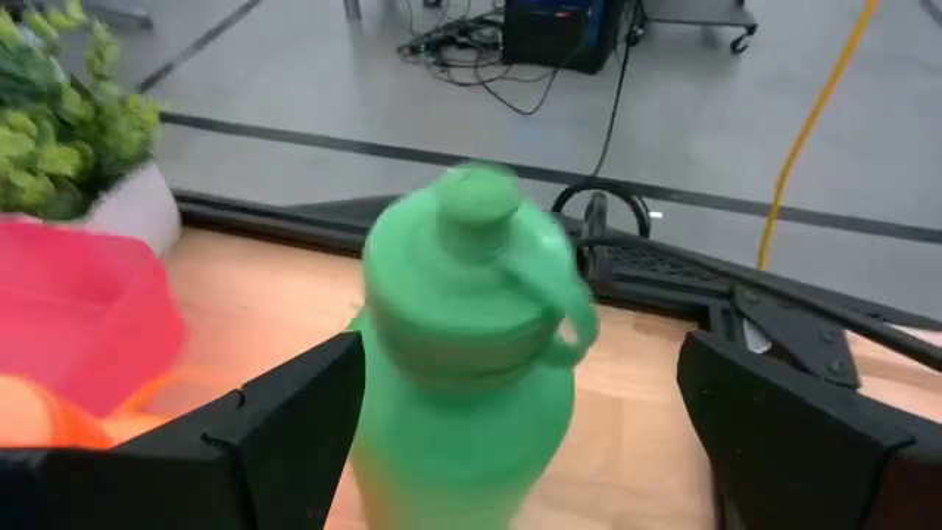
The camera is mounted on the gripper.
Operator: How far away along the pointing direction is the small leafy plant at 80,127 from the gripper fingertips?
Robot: roughly 16.8 centimeters
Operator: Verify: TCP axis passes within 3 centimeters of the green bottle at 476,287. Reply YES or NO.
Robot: YES
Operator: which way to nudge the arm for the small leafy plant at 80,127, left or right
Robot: left
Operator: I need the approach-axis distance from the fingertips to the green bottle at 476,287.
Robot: roughly 0.9 centimeters
